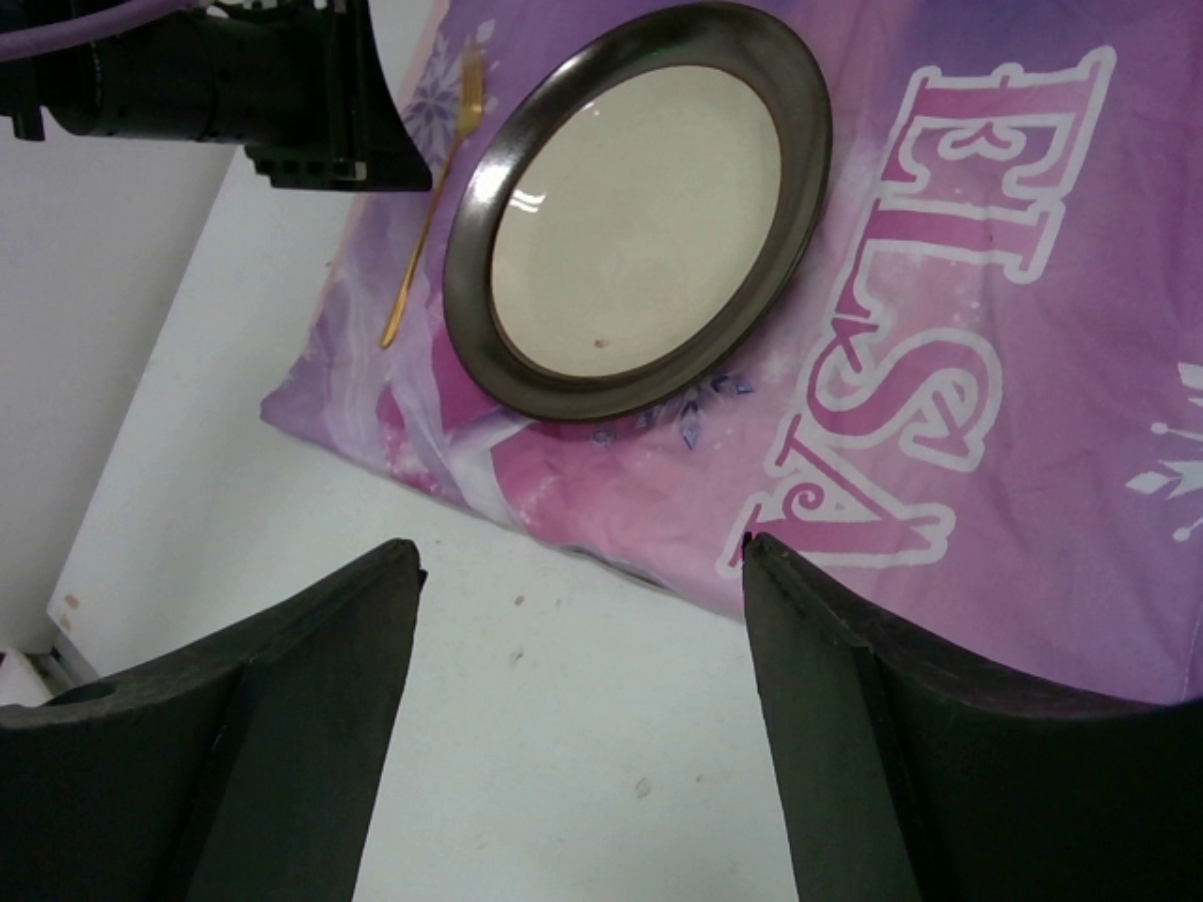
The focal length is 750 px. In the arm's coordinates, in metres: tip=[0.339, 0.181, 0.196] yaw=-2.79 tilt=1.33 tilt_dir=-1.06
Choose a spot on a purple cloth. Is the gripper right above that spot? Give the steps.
Purple cloth: at (959, 414)
Where the gripper would land: (840, 652)
Error right in the picture: about 0.058 m
Error up in the picture: about 0.077 m
Picture right, in the arm's axes = (cos(yaw), sin(yaw)) = (cos(-2.79), sin(-2.79)) = (-0.939, -0.344)
Picture up, in the arm's axes = (-sin(yaw), cos(yaw)) = (0.344, -0.939)
Move = error right * picture right + error up * picture up = 0.058 * (-0.939, -0.344) + 0.077 * (0.344, -0.939) = (-0.028, -0.092) m
Goal = tip + move = (0.339, 0.181) + (-0.028, -0.092) = (0.311, 0.089) m
Length of the move = sqrt((-0.028)^2 + (-0.092)^2) = 0.096 m
Lined up (within 0.02 m)? 0.096 >= 0.02, so no
